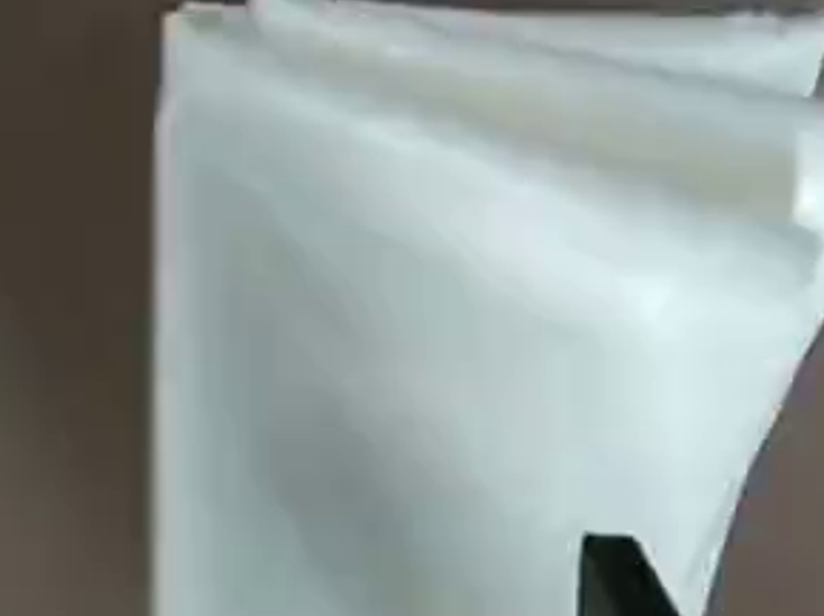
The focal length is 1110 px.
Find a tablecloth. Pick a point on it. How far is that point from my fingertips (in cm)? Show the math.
Where the fingertips would meet: at (260, 551), depth ≈ 15.6 cm
Tablecloth: at (500, 377), depth ≈ 31.9 cm
Ahead = object depth − fingertip depth = 31.9 − 15.6 = 16.3 cm
Right of the fingertips ≈ 6.1 cm
Down from the fingertips ≈ 0.3 cm
Straight-line distance = √(ahead² + right² + down²) = √(16.3² + 6.1² + 0.3²) = 17.4 cm
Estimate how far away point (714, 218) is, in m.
0.299
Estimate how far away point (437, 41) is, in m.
0.285
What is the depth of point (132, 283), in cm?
30.8
